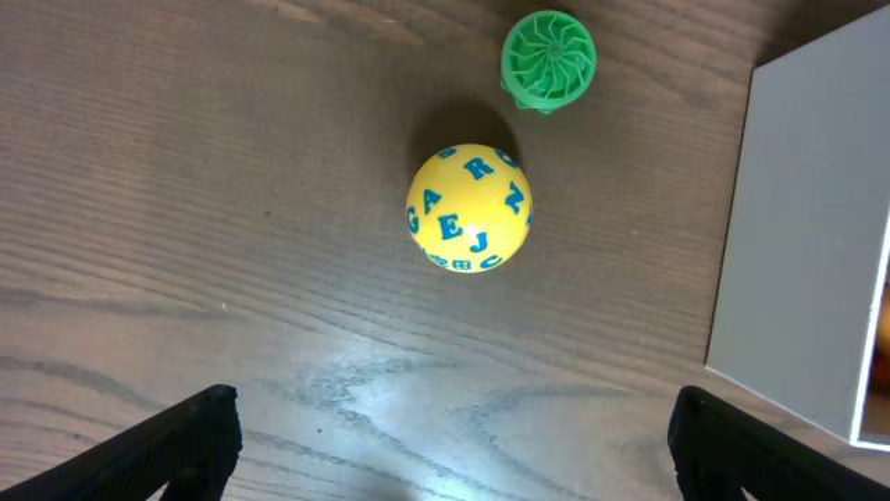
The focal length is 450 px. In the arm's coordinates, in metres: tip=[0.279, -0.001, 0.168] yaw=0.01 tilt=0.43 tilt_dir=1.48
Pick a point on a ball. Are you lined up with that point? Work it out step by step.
Ball: at (467, 210)
Where the gripper would land: (432, 297)
Offset right in the picture ≈ 0.015 m
Offset up in the picture ≈ 0.049 m
Picture right, in the arm's axes = (cos(yaw), sin(yaw)) = (cos(0.01), sin(0.01)) = (1.000, 0.010)
Picture up, in the arm's axes = (-sin(yaw), cos(yaw)) = (-0.010, 1.000)
Move = offset right · picture right + offset up · picture up = 0.015 · (1.000, 0.010) + 0.049 · (-0.010, 1.000) = (0.015, 0.049) m
New position = tip + move = (0.279, -0.001) + (0.015, 0.049) = (0.294, 0.048) m
Distance to move = √(0.015² + 0.049²) = 0.051 m
Lined up (within 0.02 m)? 0.051 ≥ 0.02, so no
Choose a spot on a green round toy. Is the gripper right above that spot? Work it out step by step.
Green round toy: at (548, 56)
Where the gripper would land: (432, 297)
Offset right in the picture ≈ 0.060 m
Offset up in the picture ≈ 0.134 m
Picture right, in the arm's axes = (cos(yaw), sin(yaw)) = (cos(0.01), sin(0.01)) = (1.000, 0.010)
Picture up, in the arm's axes = (-sin(yaw), cos(yaw)) = (-0.010, 1.000)
Move = offset right · picture right + offset up · picture up = 0.060 · (1.000, 0.010) + 0.134 · (-0.010, 1.000) = (0.059, 0.135) m
New position = tip + move = (0.279, -0.001) + (0.059, 0.135) = (0.338, 0.134) m
Distance to move = √(0.059² + 0.135²) = 0.147 m
Lined up (within 0.02 m)? 0.147 ≥ 0.02, so no
